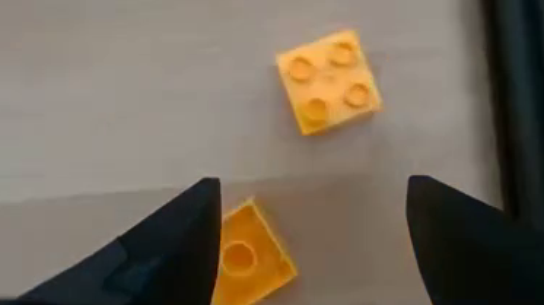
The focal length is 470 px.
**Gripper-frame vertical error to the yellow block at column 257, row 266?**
Down by 5.6 centimeters

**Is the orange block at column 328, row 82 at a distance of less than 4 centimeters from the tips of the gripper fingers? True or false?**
False

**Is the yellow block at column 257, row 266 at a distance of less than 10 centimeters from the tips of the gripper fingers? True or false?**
True

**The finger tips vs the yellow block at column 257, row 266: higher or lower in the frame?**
Higher

